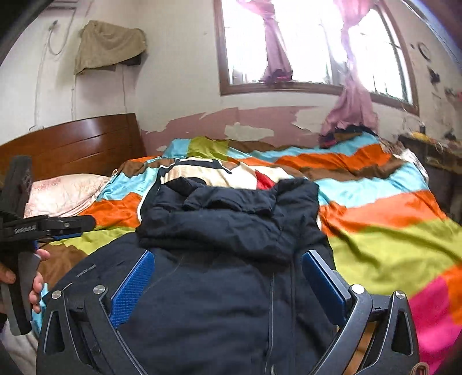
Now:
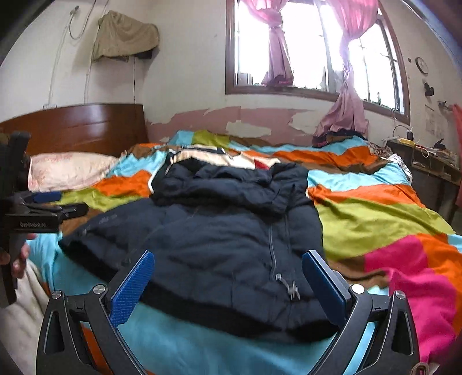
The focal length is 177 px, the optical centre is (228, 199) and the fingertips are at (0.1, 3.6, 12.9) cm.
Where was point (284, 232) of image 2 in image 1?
[290, 288]
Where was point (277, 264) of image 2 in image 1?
[275, 346]
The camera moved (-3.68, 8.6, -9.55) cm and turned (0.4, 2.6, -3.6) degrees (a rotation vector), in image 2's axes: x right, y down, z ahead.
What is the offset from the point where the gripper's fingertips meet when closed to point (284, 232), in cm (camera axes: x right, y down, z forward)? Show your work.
Same point in image 1: (290, 288)
Lens distortion: too large to triangulate
Depth ≈ 34.8 cm
Right of the camera ≈ 11.8 cm
Down from the camera ≈ 6.8 cm
From the fingertips = (right, down, depth) − fingertips = (11.8, 6.8, 34.8) − (0.1, 3.6, 12.9) = (11.7, 3.2, 21.9) cm
Between the fingers? no
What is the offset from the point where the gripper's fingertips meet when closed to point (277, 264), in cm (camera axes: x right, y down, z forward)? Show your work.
Same point in image 1: (275, 346)
Lens distortion: too large to triangulate
Depth ≈ 25.0 cm
Right of the camera ≈ 7.7 cm
Down from the camera ≈ 10.0 cm
From the fingertips = (right, down, depth) − fingertips = (7.7, 10.0, 25.0) − (0.1, 3.6, 12.9) = (7.6, 6.4, 12.1) cm
Between the fingers? no
